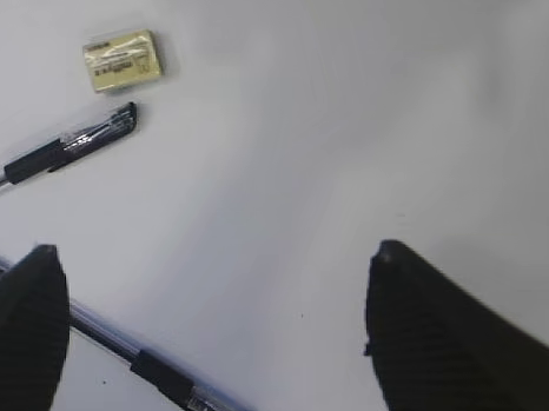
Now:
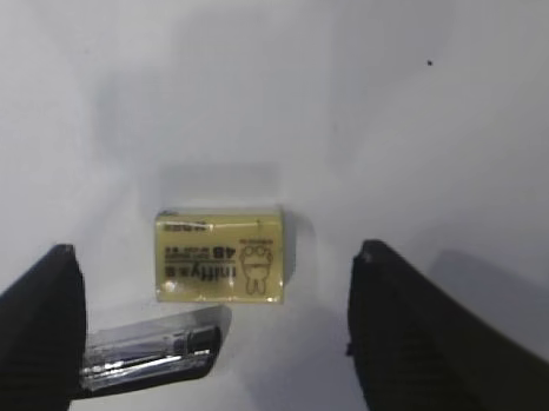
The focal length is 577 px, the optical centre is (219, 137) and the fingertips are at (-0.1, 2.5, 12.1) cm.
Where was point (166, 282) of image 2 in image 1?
[96, 79]
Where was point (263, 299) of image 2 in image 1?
[149, 74]
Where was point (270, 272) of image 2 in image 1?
[149, 59]
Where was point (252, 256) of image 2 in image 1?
[137, 52]
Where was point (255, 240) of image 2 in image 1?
[137, 43]
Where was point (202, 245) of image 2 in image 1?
[110, 54]
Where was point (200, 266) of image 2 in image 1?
[112, 65]
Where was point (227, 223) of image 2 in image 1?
[121, 40]
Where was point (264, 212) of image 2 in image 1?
[139, 30]
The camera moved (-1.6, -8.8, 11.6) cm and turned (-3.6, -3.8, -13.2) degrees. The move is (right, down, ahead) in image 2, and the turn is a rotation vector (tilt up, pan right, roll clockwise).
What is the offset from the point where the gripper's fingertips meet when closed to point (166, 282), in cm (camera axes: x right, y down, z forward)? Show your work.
In image 1: (96, 79)
Lens distortion: small
Without the rotation = (96, 79) rotated by (3.6, 3.8, 13.2) degrees = (155, 21)
Parallax in y = 21 - 282 = -261 px
Pixels from centre = 21 - 137 = -116 px
Depth = (focal length * move down - pixels from centre * move ahead) / parallax = (577 * (-8.8) - (-116) * 11.6) / (-261) = (-5077.6 - (-1345.6)) / (-261) = -3732 / (-261) = 14.3 cm
Right of the camera = (x - centre x) * depth / focal length = (166 - 219) * 14.3 / 577 = -1.3 cm
Down from the camera = (y - centre y) * depth / focal length = (282 - 137) * 14.3 / 577 = 3.6 cm
From the fingertips = (right, down, depth) - fingertips = (-1.3, 3.6, 14.3) - (-0.1, 2.5, 12.1) = (-1.2, 1.1, 2.2) cm
Between the fingers? no
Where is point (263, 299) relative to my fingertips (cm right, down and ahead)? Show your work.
In image 1: (149, 74)
Lens distortion: small
Without the rotation = (149, 74) rotated by (3.6, 3.8, 13.2) degrees = (207, 28)
Parallax in y = 28 - 299 = -271 px
Pixels from centre = 28 - 137 = -109 px
Depth = (focal length * move down - pixels from centre * move ahead) / parallax = (577 * (-8.8) - (-109) * 11.6) / (-271) = (-5077.6 - (-1264.4)) / (-271) = -3813.2 / (-271) = 14.1 cm
Right of the camera = (x - centre x) * depth / focal length = (263 - 219) * 14.1 / 577 = 1.1 cm
Down from the camera = (y - centre y) * depth / focal length = (299 - 137) * 14.1 / 577 = 4.0 cm
From the fingertips = (right, down, depth) - fingertips = (1.1, 4.0, 14.1) - (-0.1, 2.5, 12.1) = (1.2, 1.5, 2.0) cm
Between the fingers? no
